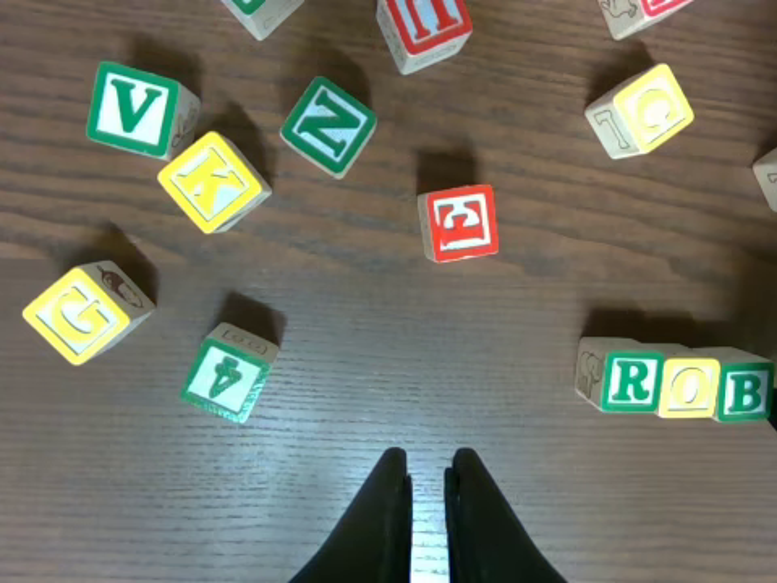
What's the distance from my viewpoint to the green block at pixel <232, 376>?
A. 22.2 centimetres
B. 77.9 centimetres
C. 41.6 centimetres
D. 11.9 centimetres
A
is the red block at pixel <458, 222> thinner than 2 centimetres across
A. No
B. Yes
A
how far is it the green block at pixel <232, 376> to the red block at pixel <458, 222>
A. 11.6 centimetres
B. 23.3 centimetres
A
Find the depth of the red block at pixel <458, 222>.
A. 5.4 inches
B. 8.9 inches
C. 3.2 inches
B
